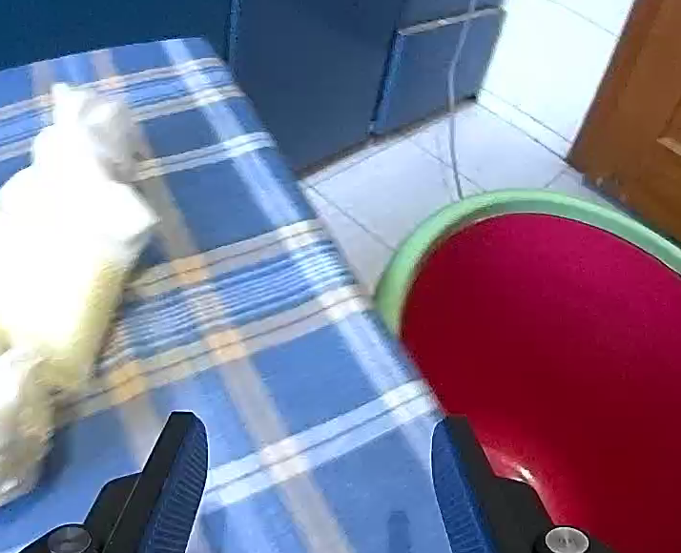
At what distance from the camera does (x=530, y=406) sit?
44.3 cm

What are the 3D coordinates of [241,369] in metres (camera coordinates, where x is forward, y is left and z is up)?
(0.203, 0.035, -0.033)

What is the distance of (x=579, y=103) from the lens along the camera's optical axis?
1260 millimetres

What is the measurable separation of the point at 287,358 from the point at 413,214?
939mm

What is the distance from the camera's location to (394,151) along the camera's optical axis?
1.244 meters

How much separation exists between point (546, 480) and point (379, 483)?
1.061ft

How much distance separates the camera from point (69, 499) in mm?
161

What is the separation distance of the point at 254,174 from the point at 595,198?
3.860 ft

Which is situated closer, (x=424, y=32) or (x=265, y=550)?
(x=265, y=550)

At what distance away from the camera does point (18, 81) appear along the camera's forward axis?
30.3 cm

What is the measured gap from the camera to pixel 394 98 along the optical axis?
116.2cm

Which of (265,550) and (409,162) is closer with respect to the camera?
(265,550)

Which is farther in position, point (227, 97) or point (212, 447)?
point (227, 97)

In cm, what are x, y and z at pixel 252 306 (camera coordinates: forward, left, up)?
(22.3, 3.4, -1.1)

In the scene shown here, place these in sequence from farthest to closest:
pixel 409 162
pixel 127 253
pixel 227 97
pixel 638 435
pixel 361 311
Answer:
pixel 409 162 > pixel 638 435 > pixel 227 97 > pixel 361 311 > pixel 127 253

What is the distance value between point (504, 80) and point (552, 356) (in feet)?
3.685

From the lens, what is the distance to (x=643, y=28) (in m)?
0.988

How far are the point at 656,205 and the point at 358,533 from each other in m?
1.234

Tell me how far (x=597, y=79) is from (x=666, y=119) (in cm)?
20.4

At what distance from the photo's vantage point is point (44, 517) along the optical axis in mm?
156

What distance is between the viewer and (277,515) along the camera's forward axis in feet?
0.559

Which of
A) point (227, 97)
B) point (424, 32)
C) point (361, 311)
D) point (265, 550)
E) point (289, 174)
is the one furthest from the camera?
point (424, 32)

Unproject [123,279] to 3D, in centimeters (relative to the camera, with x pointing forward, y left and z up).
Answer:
(19.9, 7.7, -0.1)
